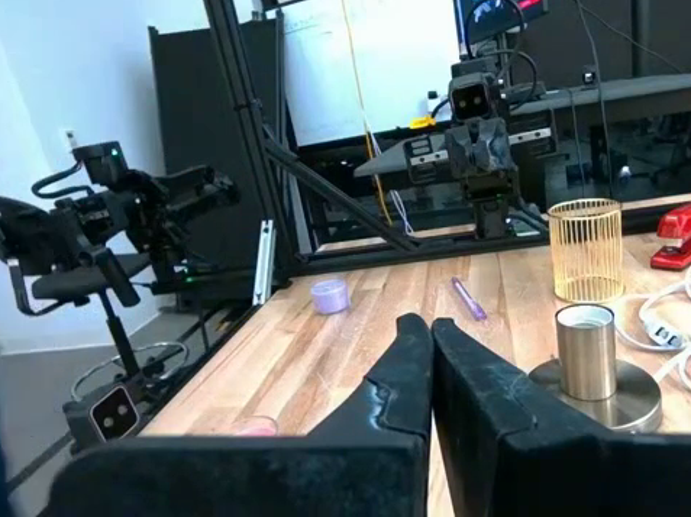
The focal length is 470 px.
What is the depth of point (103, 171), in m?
0.747
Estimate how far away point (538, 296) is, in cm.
56.6
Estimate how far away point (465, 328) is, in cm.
52.5
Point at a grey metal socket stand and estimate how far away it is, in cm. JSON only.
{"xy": [601, 385], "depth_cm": 33.5}
